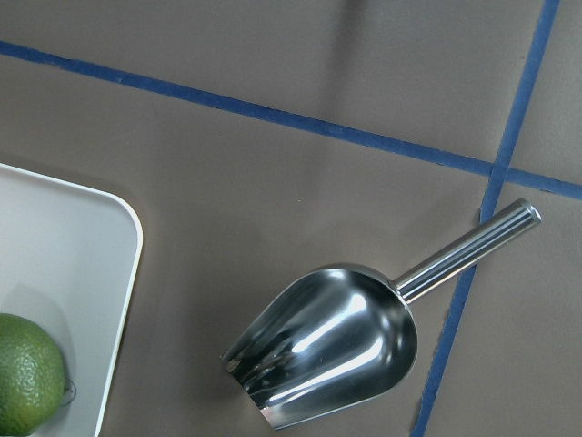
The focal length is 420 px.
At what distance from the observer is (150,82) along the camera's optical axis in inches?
12.49

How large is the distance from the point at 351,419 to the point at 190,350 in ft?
0.448

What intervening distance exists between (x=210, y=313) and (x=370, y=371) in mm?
128

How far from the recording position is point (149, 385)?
33.9 cm

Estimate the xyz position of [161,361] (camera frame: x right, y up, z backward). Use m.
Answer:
(-0.104, -0.116, -0.336)

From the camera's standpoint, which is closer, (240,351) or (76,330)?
(240,351)

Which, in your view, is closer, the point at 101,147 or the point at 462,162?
the point at 462,162

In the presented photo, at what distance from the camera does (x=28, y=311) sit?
33.8 cm

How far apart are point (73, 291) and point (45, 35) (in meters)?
0.199

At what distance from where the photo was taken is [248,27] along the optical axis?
1.008ft

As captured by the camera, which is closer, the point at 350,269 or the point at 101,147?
the point at 350,269

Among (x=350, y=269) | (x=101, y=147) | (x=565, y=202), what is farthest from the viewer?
(x=101, y=147)

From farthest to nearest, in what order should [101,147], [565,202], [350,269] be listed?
[101,147] → [565,202] → [350,269]

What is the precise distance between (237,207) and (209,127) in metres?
0.063

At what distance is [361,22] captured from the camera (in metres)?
0.300

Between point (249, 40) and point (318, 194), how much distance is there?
0.123 meters

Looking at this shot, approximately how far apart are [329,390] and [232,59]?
24.9 centimetres

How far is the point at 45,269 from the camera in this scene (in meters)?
0.334

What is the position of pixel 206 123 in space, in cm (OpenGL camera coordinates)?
(-6.4, 7.0, -31.6)

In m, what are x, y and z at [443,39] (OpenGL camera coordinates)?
(0.106, 0.125, -0.296)

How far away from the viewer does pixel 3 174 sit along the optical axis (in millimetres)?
331

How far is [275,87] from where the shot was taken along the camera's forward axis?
1.015ft

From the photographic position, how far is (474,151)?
0.986ft
